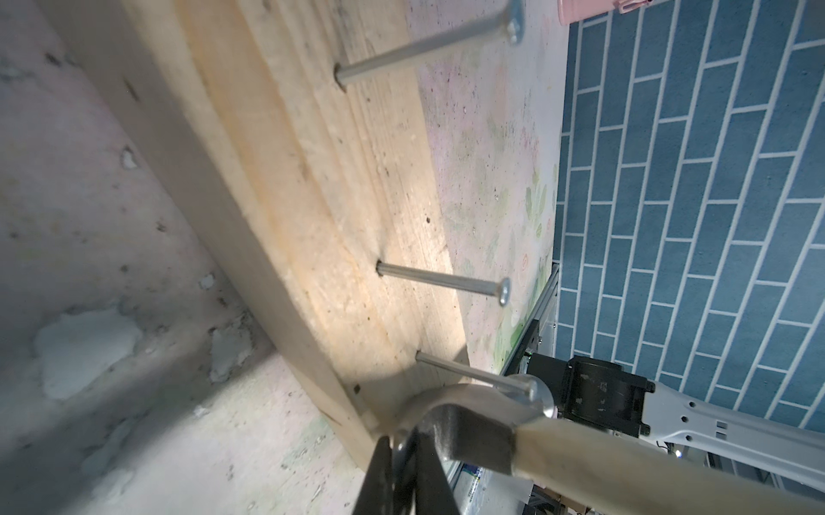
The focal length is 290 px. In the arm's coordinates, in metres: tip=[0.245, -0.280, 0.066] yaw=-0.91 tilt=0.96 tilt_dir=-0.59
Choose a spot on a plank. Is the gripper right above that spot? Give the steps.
Plank: at (290, 165)
Spot straight below the gripper: (363, 417)
Gap right in the image ≈ -0.023 m
Gap up in the image ≈ 0.079 m
Image right, in the arm's axes = (cos(yaw), sin(yaw)) = (cos(-0.91), sin(-0.91)) = (0.614, -0.790)
Image up, in the arm's axes = (-sin(yaw), cos(yaw)) = (0.790, 0.614)
Move = gap right · image right + gap up · image up = -0.023 · (0.614, -0.790) + 0.079 · (0.790, 0.614) = (0.048, 0.067) m
Target = tip + move = (0.245, -0.280) + (0.048, 0.067) = (0.293, -0.213) m
Length of the move = √(0.048² + 0.067²) = 0.082 m
Lined up (within 0.02 m)? 0.082 ≥ 0.02, so no
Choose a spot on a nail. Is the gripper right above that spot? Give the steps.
Nail: at (502, 25)
Spot straight below the gripper: (363, 417)
Gap right in the image ≈ -0.009 m (measured parallel to the ground, though from here the point appears right of the landing spot)
Gap up in the image ≈ 0.099 m
Image right, in the arm's axes = (cos(yaw), sin(yaw)) = (cos(-0.91), sin(-0.91)) = (0.614, -0.790)
Image up, in the arm's axes = (-sin(yaw), cos(yaw)) = (0.790, 0.614)
Move = gap right · image right + gap up · image up = -0.009 · (0.614, -0.790) + 0.099 · (0.790, 0.614) = (0.073, 0.068) m
Target = tip + move = (0.245, -0.280) + (0.073, 0.068) = (0.318, -0.212) m
Length of the move = √(0.073² + 0.068²) = 0.100 m
Lined up (within 0.02 m)? 0.100 ≥ 0.02, so no
